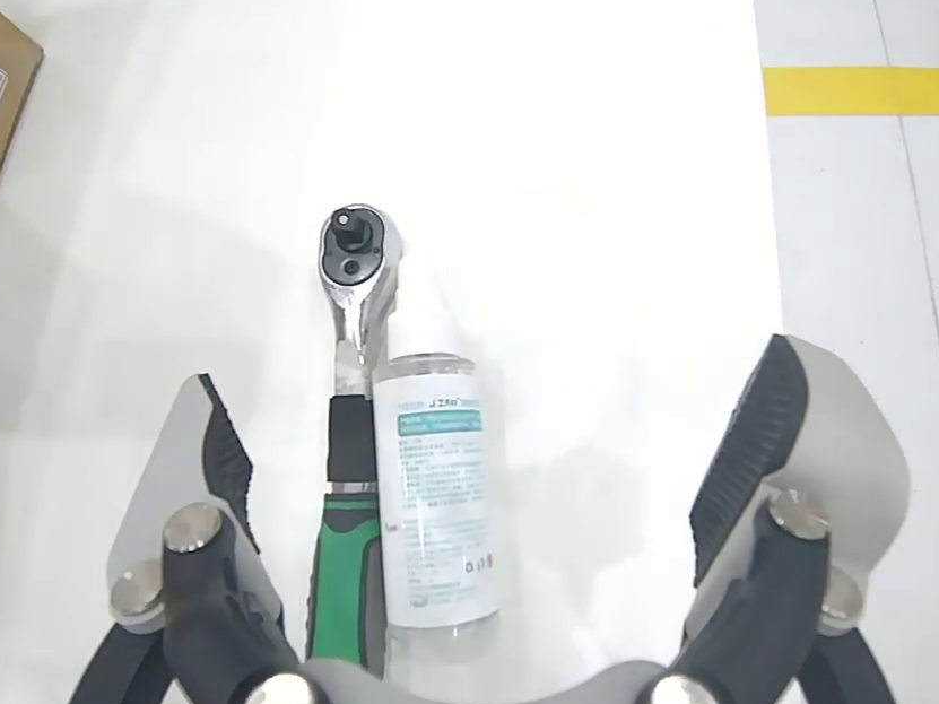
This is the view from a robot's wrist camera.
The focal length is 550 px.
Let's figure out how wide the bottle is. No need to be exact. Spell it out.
Thirty-six millimetres
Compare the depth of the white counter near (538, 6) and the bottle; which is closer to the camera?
The bottle
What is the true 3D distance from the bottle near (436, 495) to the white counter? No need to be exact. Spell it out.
Two hundred thirty-two millimetres
